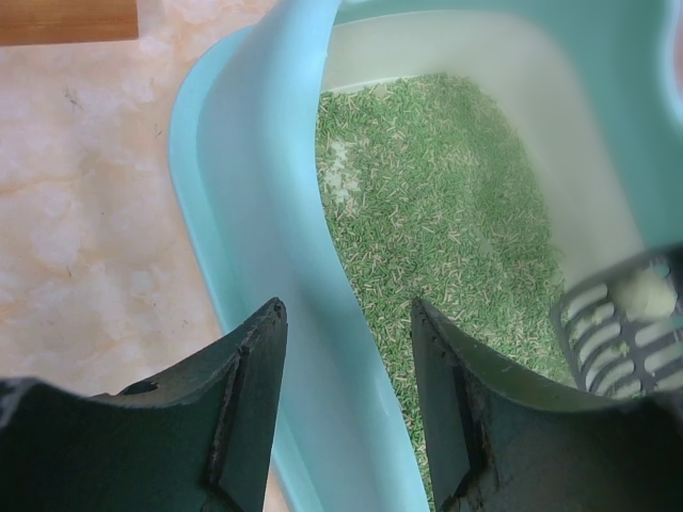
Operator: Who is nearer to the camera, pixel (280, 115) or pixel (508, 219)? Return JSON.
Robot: {"result": "pixel (280, 115)"}
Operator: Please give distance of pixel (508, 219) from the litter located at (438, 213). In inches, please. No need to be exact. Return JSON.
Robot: {"result_in": 3}
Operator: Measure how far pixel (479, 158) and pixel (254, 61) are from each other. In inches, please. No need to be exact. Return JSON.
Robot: {"result_in": 10}
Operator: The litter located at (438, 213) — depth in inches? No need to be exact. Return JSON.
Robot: {"result_in": 13}
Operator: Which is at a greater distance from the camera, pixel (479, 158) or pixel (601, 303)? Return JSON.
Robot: {"result": "pixel (479, 158)"}
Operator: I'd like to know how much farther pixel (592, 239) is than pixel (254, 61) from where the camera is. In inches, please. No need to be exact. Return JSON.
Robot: {"result_in": 9}
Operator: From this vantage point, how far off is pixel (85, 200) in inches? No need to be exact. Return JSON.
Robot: {"result_in": 10}
